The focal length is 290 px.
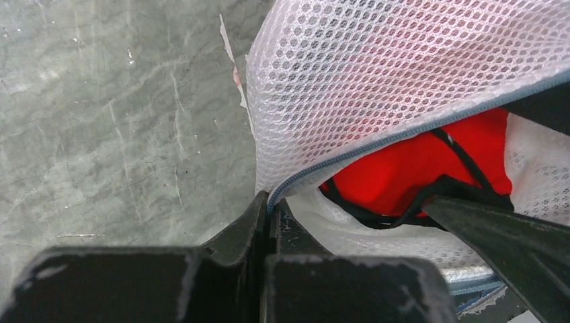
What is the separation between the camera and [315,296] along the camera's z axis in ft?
0.101

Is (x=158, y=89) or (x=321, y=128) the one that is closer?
(x=321, y=128)

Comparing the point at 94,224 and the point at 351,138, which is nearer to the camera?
the point at 351,138

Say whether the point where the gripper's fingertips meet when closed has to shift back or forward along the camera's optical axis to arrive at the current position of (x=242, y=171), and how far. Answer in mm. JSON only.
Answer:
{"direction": "forward", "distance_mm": 25}

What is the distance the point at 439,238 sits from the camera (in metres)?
0.158

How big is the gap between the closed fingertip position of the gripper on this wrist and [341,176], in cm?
3.8

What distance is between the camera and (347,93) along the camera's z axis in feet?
0.388

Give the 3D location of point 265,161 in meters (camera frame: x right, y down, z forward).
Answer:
(-0.008, -0.001, 0.131)

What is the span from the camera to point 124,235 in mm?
158

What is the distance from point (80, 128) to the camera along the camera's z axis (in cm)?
14.1

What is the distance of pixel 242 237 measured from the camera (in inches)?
3.39

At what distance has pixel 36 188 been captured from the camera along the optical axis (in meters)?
0.140

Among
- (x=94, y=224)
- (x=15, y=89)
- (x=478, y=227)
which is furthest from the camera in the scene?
(x=94, y=224)

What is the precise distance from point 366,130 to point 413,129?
0.058 ft

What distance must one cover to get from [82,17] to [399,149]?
0.169 meters

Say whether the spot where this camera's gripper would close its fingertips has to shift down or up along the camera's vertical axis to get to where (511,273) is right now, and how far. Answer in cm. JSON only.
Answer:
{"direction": "down", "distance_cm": 2.3}

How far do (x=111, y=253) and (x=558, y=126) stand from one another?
181 millimetres

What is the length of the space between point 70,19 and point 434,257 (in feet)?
0.684

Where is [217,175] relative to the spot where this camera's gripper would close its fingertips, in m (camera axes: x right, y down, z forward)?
(-0.033, -0.010, 0.020)

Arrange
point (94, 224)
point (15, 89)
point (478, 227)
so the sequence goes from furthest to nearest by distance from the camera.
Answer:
point (94, 224), point (15, 89), point (478, 227)

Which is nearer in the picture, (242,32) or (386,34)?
(386,34)

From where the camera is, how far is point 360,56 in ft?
0.369

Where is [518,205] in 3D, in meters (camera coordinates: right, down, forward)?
(0.136, 0.024, 0.166)

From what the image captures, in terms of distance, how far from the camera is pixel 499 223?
0.328ft

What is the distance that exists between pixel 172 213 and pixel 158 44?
0.298 feet

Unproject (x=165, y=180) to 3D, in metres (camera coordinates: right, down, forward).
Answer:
(-0.066, 0.009, 0.160)

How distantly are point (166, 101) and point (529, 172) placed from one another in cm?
20.9
